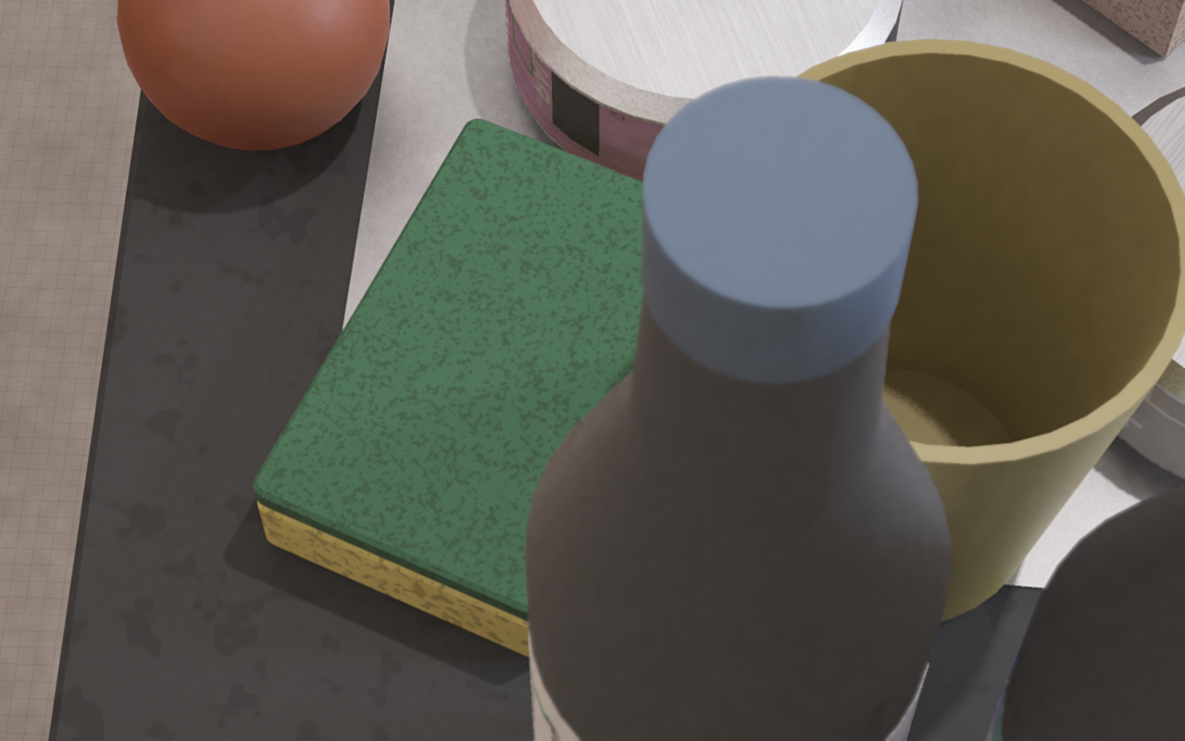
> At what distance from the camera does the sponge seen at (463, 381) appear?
about 0.506 m
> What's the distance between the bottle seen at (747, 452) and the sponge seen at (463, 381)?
about 0.204 m
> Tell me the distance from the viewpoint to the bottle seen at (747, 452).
about 0.306 m
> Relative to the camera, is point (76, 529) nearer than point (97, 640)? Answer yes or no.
no
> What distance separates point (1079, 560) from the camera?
about 0.355 m
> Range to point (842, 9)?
about 0.536 m
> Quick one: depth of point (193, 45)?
about 0.518 m
